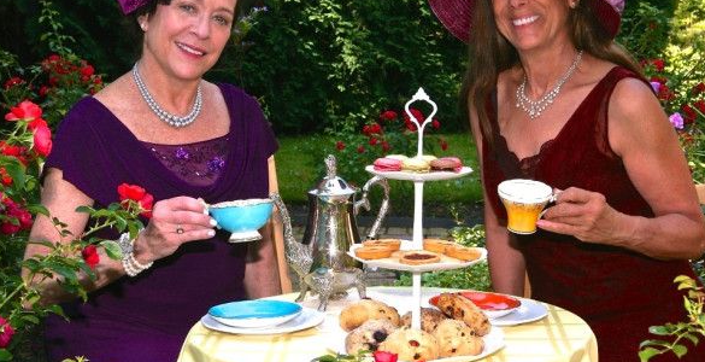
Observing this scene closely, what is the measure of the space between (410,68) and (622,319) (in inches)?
392

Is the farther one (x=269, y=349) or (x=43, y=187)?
(x=43, y=187)

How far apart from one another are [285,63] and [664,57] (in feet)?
17.9

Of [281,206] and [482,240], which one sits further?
[482,240]

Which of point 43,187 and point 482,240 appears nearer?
point 43,187

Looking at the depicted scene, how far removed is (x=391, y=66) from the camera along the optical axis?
43.9 ft

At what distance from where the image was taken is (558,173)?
133 inches

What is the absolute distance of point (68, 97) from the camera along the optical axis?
706 centimetres

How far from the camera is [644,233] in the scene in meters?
3.07

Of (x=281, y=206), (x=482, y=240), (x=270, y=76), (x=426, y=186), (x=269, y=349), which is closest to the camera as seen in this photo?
(x=269, y=349)

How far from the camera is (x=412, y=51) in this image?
1330 cm

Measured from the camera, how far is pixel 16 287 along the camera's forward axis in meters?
2.55

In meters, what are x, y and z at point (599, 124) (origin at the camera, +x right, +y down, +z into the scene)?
(0.76, -0.17, 3.32)

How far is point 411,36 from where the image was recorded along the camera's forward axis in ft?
43.2

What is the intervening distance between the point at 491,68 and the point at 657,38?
481cm

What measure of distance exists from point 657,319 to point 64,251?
177 centimetres

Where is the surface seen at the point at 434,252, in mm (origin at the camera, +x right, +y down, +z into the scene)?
(195, 170, 2570)

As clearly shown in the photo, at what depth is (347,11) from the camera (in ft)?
43.6

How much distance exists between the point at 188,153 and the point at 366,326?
1.17 m

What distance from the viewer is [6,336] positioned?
8.73 ft

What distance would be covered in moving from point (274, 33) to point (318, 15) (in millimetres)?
601

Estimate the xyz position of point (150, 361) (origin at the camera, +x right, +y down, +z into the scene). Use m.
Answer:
(-0.58, 0.52, 3.15)

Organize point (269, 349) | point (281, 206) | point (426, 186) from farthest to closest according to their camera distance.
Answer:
point (426, 186) → point (281, 206) → point (269, 349)
